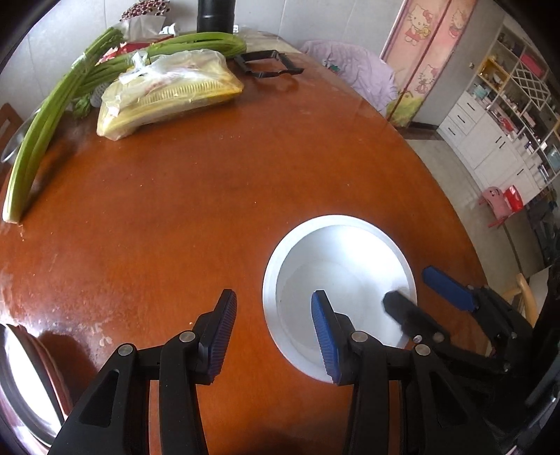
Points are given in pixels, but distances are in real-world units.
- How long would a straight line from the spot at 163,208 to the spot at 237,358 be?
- 150 millimetres
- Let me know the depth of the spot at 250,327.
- 155 millimetres
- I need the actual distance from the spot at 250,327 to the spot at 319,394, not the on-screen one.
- 80 millimetres
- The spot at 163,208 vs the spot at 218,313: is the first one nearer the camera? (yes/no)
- No
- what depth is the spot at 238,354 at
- 145 millimetres
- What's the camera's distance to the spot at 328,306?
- 102 millimetres
